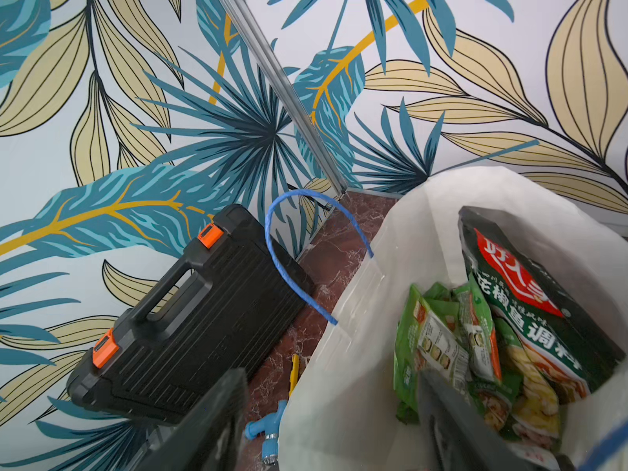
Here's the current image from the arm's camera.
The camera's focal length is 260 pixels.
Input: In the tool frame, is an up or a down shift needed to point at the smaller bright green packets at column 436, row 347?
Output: down
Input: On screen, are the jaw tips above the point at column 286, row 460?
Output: yes
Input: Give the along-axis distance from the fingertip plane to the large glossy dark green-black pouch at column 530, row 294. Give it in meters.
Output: 0.143 meters
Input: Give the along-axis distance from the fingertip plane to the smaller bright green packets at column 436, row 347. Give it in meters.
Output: 0.198 meters
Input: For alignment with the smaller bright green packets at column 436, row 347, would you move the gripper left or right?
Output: right
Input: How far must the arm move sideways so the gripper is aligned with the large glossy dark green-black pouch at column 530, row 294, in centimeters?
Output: right: 19.3 centimeters
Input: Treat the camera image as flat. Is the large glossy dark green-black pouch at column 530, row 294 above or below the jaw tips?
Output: above
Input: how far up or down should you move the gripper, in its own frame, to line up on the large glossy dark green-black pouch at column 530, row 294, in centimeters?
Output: down: 7.7 centimeters
